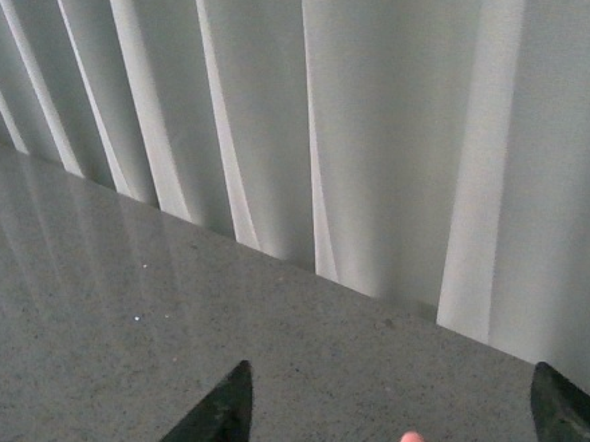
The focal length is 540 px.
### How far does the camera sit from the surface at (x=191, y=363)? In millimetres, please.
512

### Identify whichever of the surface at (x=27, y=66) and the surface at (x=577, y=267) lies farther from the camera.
surface at (x=27, y=66)

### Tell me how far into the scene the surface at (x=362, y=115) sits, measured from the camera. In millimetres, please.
481

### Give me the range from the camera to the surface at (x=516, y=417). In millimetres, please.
408

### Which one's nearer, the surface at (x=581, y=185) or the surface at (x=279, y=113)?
surface at (x=581, y=185)

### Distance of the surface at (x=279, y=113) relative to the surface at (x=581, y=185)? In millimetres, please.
300

